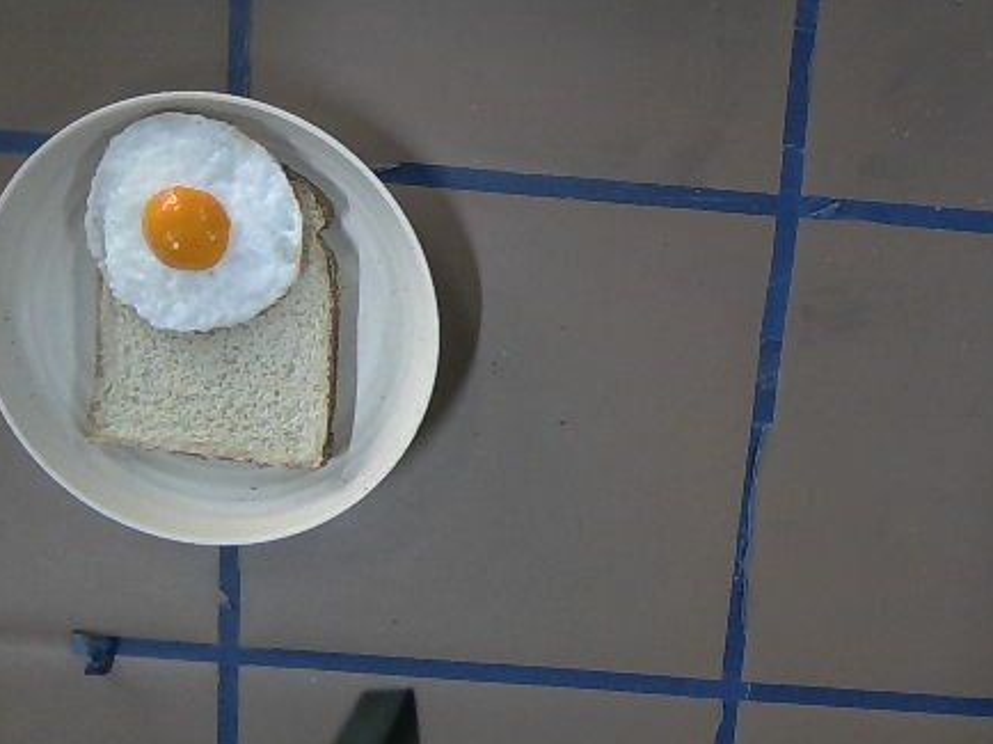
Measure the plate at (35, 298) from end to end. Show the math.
True size ≈ 19.7 cm
Opposite edges: (37, 149), (374, 486)
Size in pixels = √((374 − 37)² + (486 − 149)²) = 477 px
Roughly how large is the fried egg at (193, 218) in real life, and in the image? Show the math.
True size ≈ 9.1 cm
Opposite edges: (193, 115), (193, 330)
Size in pixels = 330 − 115 = 215 px
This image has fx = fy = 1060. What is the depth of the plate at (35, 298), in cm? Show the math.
Depth = focal length × true size / size in pixels = 1060 × 19.7 / 477 = 43.8 cm
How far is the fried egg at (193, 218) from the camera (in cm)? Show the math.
Depth = focal length × true size / size in pixels = 1060 × 9.1 / 215 = 44.9 cm
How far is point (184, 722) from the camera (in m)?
0.519
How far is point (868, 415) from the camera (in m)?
0.495
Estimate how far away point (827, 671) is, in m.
0.520
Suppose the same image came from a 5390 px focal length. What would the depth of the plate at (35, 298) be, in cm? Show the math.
Depth = focal length × true size / size in pixels = 5390 × 19.7 / 477 = 222.6 cm
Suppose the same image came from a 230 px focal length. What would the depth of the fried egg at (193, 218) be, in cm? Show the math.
Depth = focal length × true size / size in pixels = 230 × 9.1 / 215 = 9.7 cm
